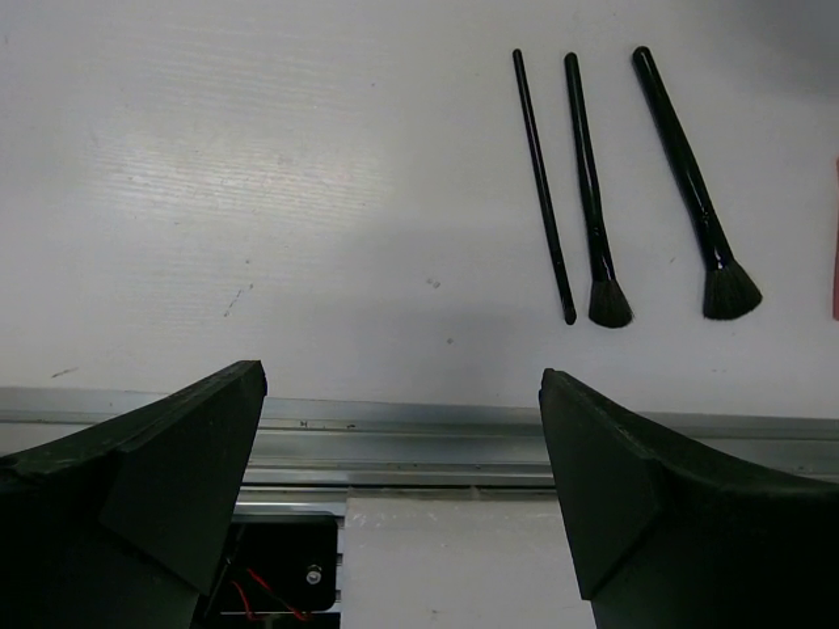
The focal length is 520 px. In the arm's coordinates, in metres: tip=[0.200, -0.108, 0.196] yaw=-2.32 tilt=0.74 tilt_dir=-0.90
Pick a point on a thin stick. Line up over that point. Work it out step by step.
Thin stick: at (543, 190)
Going straight down, the gripper lands at: (374, 300)
Gap right in the image ~ 0.108 m
Gap up in the image ~ 0.070 m
Image right, in the arm's axes = (cos(yaw), sin(yaw)) = (cos(-2.32), sin(-2.32)) = (-0.681, -0.732)
Image up, in the arm's axes = (-sin(yaw), cos(yaw)) = (0.732, -0.681)
Move = gap right * image right + gap up * image up = 0.108 * (-0.681, -0.732) + 0.070 * (0.732, -0.681) = (-0.022, -0.127) m
Target = tip + move = (0.200, -0.108) + (-0.022, -0.127) = (0.178, -0.235) m
Length of the move = sqrt((-0.022)**2 + (-0.127)**2) = 0.129 m
Lined up before moving (within 0.02 m)? 0.129 >= 0.02, so no
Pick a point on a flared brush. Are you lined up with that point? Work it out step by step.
Flared brush: at (681, 171)
Going straight down, the gripper lands at: (374, 300)
Gap right in the image ~ 0.199 m
Gap up in the image ~ 0.084 m
Image right, in the arm's axes = (cos(yaw), sin(yaw)) = (cos(-2.32), sin(-2.32)) = (-0.681, -0.732)
Image up, in the arm's axes = (-sin(yaw), cos(yaw)) = (0.732, -0.681)
Move = gap right * image right + gap up * image up = 0.199 * (-0.681, -0.732) + 0.084 * (0.732, -0.681) = (-0.074, -0.203) m
Target = tip + move = (0.200, -0.108) + (-0.074, -0.203) = (0.126, -0.311) m
Length of the move = sqrt((-0.074)**2 + (-0.203)**2) = 0.216 m
Lined up (within 0.02 m)? 0.216 >= 0.02, so no
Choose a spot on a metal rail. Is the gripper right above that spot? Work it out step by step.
Metal rail: at (420, 439)
Going straight down, the gripper lands at: (374, 300)
Gap right in the image ~ 0.032 m
Gap up in the image ~ -0.101 m
Image right, in the arm's axes = (cos(yaw), sin(yaw)) = (cos(-2.32), sin(-2.32)) = (-0.681, -0.732)
Image up, in the arm's axes = (-sin(yaw), cos(yaw)) = (0.732, -0.681)
Move = gap right * image right + gap up * image up = 0.032 * (-0.681, -0.732) + (-0.101) * (0.732, -0.681) = (-0.096, 0.045) m
Target = tip + move = (0.200, -0.108) + (-0.096, 0.045) = (0.104, -0.063) m
Length of the move = sqrt((-0.096)**2 + 0.045**2) = 0.106 m
Lined up (within 0.02 m)? 0.106 >= 0.02, so no
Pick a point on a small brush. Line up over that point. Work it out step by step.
Small brush: at (590, 197)
Going straight down, the gripper lands at: (374, 300)
Gap right in the image ~ 0.138 m
Gap up in the image ~ 0.066 m
Image right, in the arm's axes = (cos(yaw), sin(yaw)) = (cos(-2.32), sin(-2.32)) = (-0.681, -0.732)
Image up, in the arm's axes = (-sin(yaw), cos(yaw)) = (0.732, -0.681)
Move = gap right * image right + gap up * image up = 0.138 * (-0.681, -0.732) + 0.066 * (0.732, -0.681) = (-0.046, -0.146) m
Target = tip + move = (0.200, -0.108) + (-0.046, -0.146) = (0.154, -0.254) m
Length of the move = sqrt((-0.046)**2 + (-0.146)**2) = 0.153 m
Lined up before moving (within 0.02 m)? 0.153 >= 0.02, so no
